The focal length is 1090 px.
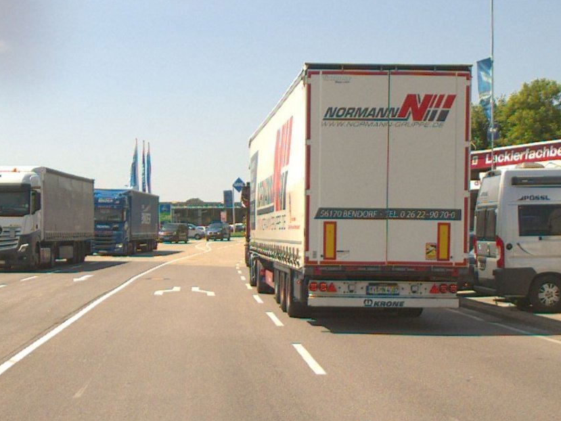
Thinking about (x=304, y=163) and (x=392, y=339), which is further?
(x=304, y=163)

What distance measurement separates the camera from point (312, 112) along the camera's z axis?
16441 millimetres

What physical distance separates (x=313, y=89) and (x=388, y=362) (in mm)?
4936

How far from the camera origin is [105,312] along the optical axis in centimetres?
2011

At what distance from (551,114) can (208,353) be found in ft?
231

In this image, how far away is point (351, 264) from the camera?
53.8 feet

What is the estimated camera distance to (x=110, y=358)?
12992 mm

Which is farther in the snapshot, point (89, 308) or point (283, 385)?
point (89, 308)

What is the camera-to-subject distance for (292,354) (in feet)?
45.6

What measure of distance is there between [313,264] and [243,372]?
14.7 ft

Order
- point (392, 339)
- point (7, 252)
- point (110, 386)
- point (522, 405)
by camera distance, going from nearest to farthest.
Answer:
point (522, 405)
point (110, 386)
point (392, 339)
point (7, 252)

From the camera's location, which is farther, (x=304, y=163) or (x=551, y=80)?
(x=551, y=80)

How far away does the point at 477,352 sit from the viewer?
14.0m

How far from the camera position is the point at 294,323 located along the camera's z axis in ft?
59.9

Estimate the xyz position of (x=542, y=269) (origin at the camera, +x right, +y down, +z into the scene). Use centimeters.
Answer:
(499, 107, 2138)

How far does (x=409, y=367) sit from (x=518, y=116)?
68876mm

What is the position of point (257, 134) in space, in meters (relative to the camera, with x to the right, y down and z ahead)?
(-0.58, -1.81, 27.35)

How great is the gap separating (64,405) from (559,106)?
74511 millimetres

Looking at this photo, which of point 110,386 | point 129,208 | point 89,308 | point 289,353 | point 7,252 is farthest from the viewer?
point 129,208

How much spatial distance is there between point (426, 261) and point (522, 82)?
217ft

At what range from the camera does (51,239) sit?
147 feet

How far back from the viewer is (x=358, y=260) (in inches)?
645

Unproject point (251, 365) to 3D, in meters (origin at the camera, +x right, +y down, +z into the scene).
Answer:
(-0.34, 1.71, 12.63)
